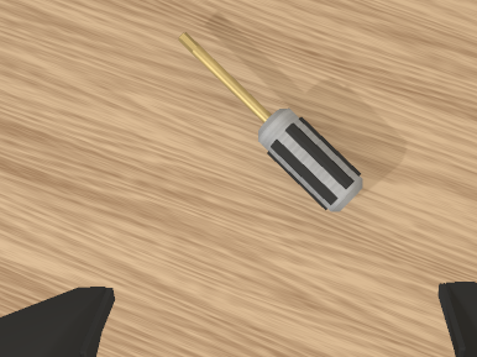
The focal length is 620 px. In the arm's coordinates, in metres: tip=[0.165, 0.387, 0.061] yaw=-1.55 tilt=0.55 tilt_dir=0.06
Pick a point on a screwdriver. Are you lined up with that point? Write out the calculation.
Screwdriver: at (293, 143)
Going straight down, the gripper lands at: (298, 250)
Gap right in the image ≈ 0.000 m
Gap up in the image ≈ 0.051 m
Image right, in the arm's axes = (cos(yaw), sin(yaw)) = (cos(-1.55), sin(-1.55)) = (0.021, -1.000)
Image up, in the arm's axes = (-sin(yaw), cos(yaw)) = (1.000, 0.021)
Move = gap right × image right + gap up × image up = 0.000 × (0.021, -1.000) + 0.051 × (1.000, 0.021) = (0.051, 0.001) m
Target = tip + move = (0.165, 0.387) + (0.051, 0.001) = (0.216, 0.388) m
Distance to move = √(0.051² + 0.001²) = 0.051 m
Lined up (within 0.02 m)? 0.051 ≥ 0.02, so no
